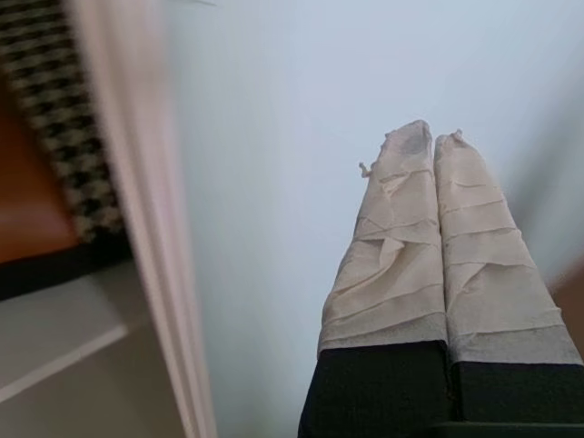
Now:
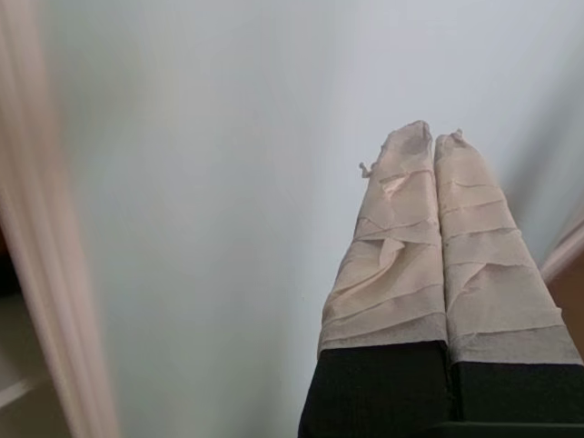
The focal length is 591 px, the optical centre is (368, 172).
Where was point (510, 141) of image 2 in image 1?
[510, 149]
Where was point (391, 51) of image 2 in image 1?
[342, 90]
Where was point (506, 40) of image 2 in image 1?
[488, 60]
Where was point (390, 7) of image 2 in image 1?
[331, 50]
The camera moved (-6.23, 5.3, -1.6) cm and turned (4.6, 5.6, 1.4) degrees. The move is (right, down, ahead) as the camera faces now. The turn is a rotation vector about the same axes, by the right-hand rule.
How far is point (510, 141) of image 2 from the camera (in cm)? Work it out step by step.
Match in image 1: (510, 149)
Lens distortion: small
With the camera's turn undone = (510, 149) rotated by (-4.6, -5.6, -1.4) degrees = (450, 194)
Parallax in x = 450 - 510 = -60 px
Pixels from centre = 450 - 368 = 82 px
Depth = (focal length × move right - pixels from centre × move ahead) / parallax = (591 × (-6.23) - 82 × (-1.6)) / (-60) = (-3681.93 - (-131.2)) / (-60) = -3550.73 / (-60) = 59.2 cm
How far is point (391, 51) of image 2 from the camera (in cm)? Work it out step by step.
Match in image 1: (342, 90)
Lens distortion: small
With the camera's turn undone = (342, 90) rotated by (-4.6, -5.6, -1.4) degrees = (283, 139)
Parallax in x = 283 - 391 = -108 px
Pixels from centre = 283 - 368 = -85 px
Depth = (focal length × move right - pixels from centre × move ahead) / parallax = (591 × (-6.23) - (-85) × (-1.6)) / (-108) = (-3681.93 - 136) / (-108) = -3817.93 / (-108) = 35.4 cm
